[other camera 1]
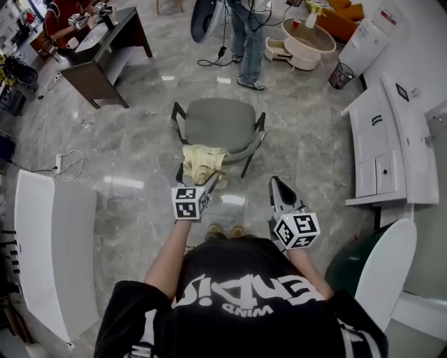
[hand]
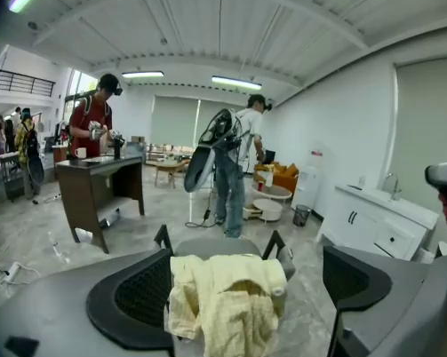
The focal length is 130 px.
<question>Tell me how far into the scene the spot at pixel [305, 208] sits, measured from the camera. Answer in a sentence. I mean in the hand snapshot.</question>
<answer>The spot at pixel [305, 208] sits 165 cm from the camera.</answer>
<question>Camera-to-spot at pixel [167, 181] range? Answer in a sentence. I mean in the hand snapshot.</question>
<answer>Looking through the camera, the spot at pixel [167, 181] is about 298 cm away.</answer>
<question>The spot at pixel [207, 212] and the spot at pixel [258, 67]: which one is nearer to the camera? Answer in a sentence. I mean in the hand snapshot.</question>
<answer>Between the spot at pixel [207, 212] and the spot at pixel [258, 67], the one that comes first in depth is the spot at pixel [207, 212].</answer>
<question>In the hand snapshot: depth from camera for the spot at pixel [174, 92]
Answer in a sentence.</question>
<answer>As far as I can tell, the spot at pixel [174, 92] is 395 cm from the camera.</answer>
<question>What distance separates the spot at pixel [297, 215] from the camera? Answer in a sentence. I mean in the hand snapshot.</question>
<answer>The range from the camera to the spot at pixel [297, 215] is 164 cm.</answer>
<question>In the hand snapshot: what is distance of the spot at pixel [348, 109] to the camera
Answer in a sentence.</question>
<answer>The depth at the spot at pixel [348, 109] is 134 cm.</answer>
